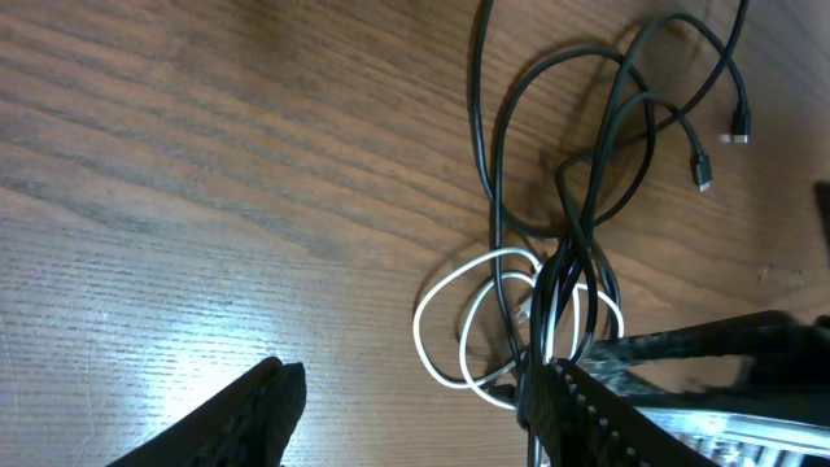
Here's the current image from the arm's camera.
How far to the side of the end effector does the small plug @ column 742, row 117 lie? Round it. Right by 24 cm.
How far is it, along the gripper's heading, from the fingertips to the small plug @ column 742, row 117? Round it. 24 cm.
